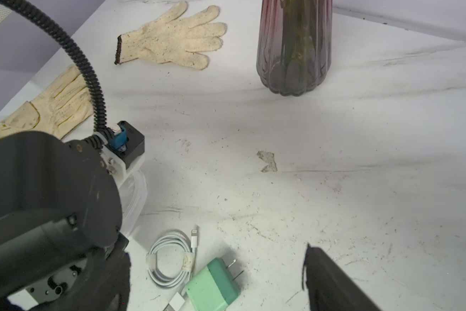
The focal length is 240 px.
Q: Give me the width of the green charger, please. Answer in a sentence.
A: I'd say 49 millimetres.
Q: Find the depth of the green charger. Tell me briefly.
A: Around 248 millimetres.
